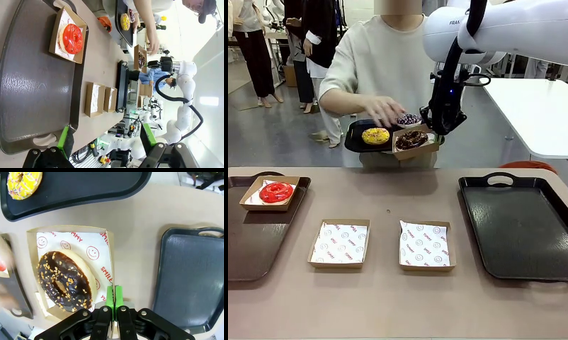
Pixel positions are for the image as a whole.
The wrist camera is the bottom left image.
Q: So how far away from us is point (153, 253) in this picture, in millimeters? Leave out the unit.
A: 303
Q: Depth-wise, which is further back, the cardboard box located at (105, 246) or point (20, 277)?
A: point (20, 277)
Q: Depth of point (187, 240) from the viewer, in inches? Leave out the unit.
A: 11.4
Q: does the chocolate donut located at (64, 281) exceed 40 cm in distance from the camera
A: No.
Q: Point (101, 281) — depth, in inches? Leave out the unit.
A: 6.1
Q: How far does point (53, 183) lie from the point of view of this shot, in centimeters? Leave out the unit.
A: 27.3
